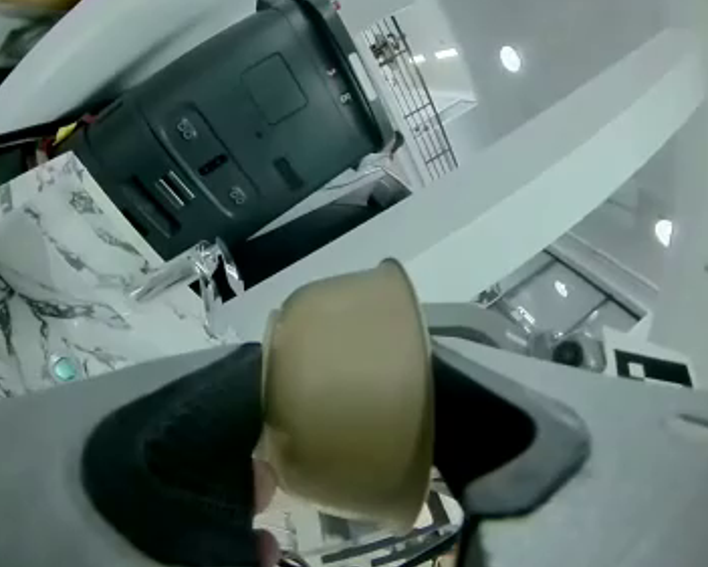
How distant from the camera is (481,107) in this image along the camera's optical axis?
14.485 ft

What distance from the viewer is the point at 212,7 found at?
62.8 centimetres

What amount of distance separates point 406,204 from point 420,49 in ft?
16.59

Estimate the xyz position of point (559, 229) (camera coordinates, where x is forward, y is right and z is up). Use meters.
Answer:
(0.692, 0.524, 0.112)

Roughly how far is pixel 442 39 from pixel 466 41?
0.43 meters

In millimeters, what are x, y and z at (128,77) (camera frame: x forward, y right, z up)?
(749, -816, 679)

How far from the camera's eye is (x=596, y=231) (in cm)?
463.6

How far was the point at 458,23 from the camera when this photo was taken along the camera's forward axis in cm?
379.1

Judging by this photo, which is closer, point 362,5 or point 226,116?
point 226,116

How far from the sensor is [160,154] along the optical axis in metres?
0.66

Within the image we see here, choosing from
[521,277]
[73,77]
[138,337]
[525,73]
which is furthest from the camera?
[521,277]

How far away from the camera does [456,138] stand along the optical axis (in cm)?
468.4

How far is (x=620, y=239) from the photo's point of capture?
13.810 ft

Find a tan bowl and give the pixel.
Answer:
[345, 364]

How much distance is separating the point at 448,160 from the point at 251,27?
4.91 metres

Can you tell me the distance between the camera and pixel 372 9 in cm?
140.1

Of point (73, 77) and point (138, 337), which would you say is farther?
point (73, 77)

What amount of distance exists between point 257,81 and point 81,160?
1.801ft
